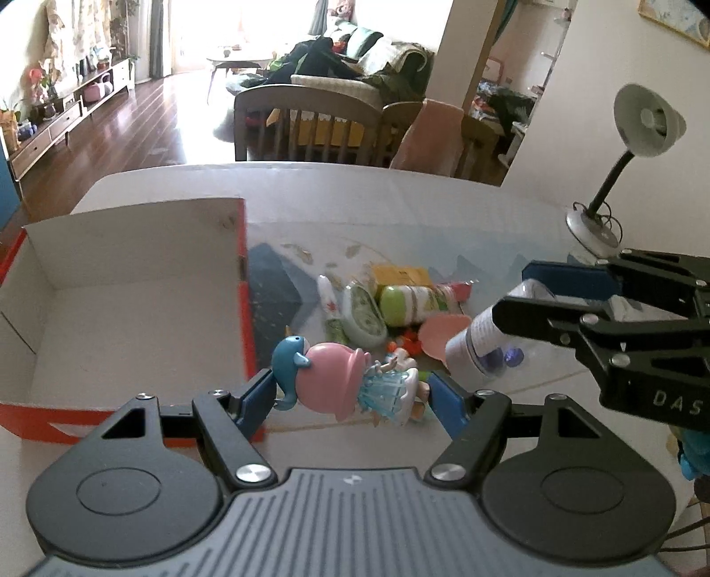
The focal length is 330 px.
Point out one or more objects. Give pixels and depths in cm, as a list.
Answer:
- pink-and-blue doll figurine (342, 384): 14.6 cm
- table (444, 213): 55.6 cm

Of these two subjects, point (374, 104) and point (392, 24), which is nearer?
point (374, 104)

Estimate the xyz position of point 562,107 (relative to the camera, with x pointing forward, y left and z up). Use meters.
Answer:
(0.859, -0.743, 0.666)

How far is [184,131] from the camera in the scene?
7.209ft

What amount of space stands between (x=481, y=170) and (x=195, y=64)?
4.440 m

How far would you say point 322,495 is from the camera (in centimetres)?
5.1

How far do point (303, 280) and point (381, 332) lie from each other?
11.7cm

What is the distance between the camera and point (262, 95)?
83.2cm

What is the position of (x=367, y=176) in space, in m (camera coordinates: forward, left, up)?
(0.586, -0.028, 0.219)

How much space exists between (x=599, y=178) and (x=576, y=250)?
0.451 m

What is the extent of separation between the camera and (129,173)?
485 millimetres

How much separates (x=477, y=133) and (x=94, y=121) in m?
3.494

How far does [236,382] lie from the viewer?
0.969ft

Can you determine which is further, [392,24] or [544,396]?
[392,24]

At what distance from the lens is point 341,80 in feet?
5.228

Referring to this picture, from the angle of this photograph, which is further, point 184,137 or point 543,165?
point 184,137

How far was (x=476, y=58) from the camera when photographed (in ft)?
5.320

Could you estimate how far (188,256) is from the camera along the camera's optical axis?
34.0 centimetres
